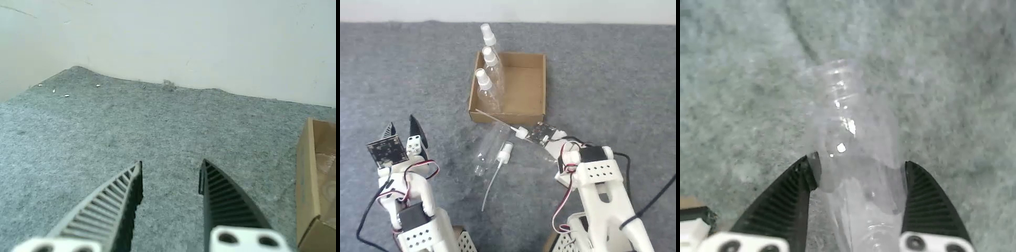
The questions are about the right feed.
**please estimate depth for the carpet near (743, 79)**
It's roughly 13.2 centimetres from the lens.

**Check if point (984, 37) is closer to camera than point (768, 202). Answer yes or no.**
No

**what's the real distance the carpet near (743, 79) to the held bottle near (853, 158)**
Just about 7.7 centimetres.

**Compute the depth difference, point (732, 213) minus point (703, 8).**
It's 3.5 centimetres deeper.

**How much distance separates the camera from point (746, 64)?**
Somewhere near 13.0 centimetres.

